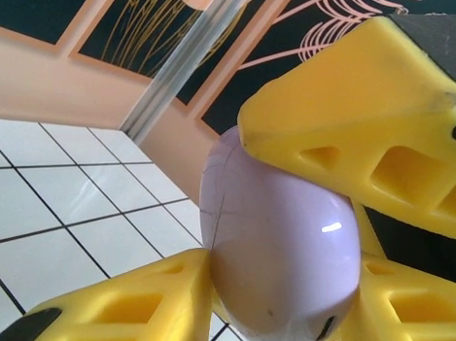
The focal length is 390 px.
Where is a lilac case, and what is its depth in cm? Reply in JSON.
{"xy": [281, 272], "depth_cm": 6.8}
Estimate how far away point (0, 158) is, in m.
0.45
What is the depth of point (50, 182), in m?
0.47
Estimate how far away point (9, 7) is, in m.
0.46
